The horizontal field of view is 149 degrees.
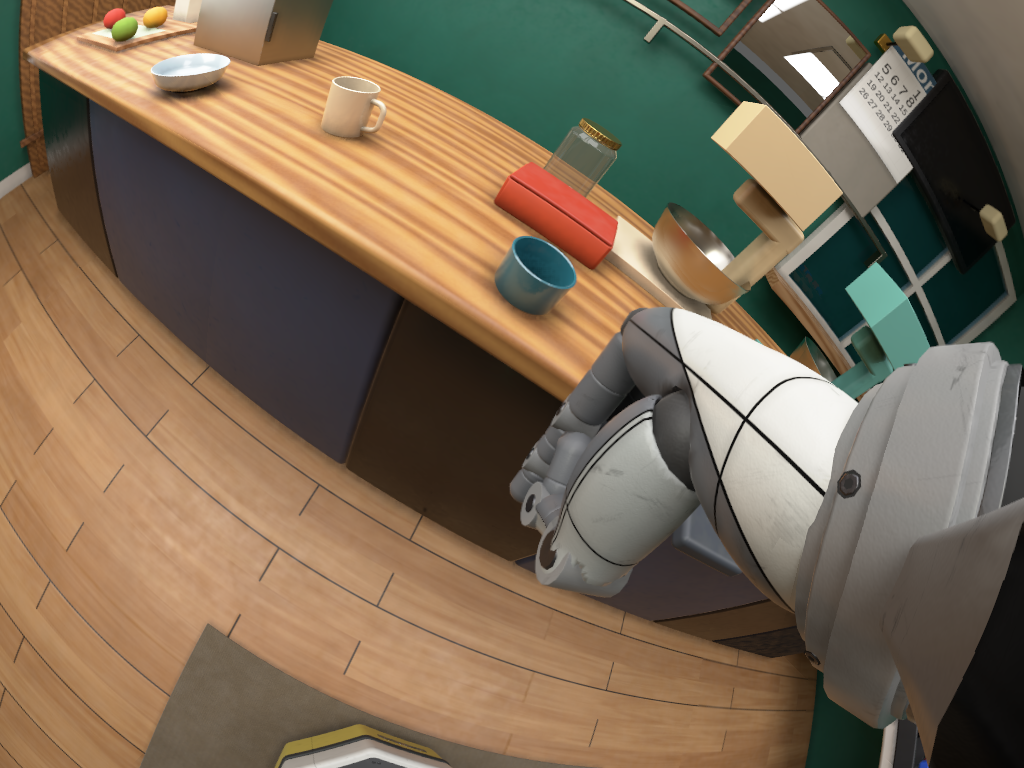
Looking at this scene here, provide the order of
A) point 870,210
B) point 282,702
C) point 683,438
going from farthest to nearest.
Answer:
point 870,210 > point 282,702 > point 683,438

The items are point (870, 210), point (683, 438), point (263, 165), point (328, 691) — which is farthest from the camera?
point (870, 210)

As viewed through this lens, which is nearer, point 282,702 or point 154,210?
point 154,210

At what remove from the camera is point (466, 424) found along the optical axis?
749 millimetres

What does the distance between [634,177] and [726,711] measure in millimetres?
3029

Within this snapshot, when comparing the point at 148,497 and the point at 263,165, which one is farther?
the point at 148,497

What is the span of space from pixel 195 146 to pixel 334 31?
268.1cm

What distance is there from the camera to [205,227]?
0.602 m

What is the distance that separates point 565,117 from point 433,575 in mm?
2433

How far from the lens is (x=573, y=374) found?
49.6 centimetres

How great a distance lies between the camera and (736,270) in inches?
29.74

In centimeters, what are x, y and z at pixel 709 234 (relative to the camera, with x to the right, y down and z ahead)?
(48.4, -36.6, 82.2)

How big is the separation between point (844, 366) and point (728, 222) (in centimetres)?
131.5

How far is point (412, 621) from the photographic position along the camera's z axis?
0.988m

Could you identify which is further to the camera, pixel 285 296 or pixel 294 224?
pixel 285 296

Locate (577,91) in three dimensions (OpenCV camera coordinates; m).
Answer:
(0.385, -1.718, 1.819)

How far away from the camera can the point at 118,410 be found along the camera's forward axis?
0.796 meters

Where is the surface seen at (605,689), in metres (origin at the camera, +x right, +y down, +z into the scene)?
(0.347, 1.133, 1.106)

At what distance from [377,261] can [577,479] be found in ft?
1.449

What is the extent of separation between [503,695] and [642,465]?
1315mm

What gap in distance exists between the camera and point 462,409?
721 mm

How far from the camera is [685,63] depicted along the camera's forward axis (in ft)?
4.900

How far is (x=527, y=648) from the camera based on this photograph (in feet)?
3.584
